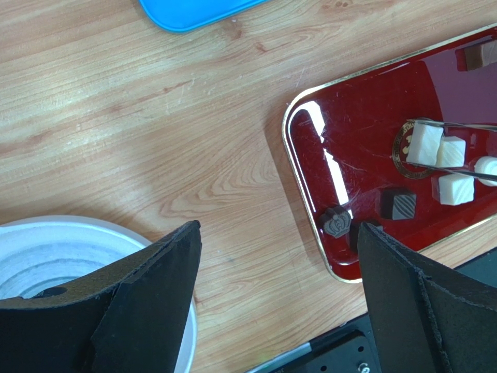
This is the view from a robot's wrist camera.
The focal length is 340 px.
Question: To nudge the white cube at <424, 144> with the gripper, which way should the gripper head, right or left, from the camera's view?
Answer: right

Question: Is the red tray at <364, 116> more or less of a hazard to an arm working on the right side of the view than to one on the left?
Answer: more

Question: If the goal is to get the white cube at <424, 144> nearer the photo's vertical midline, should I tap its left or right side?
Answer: right

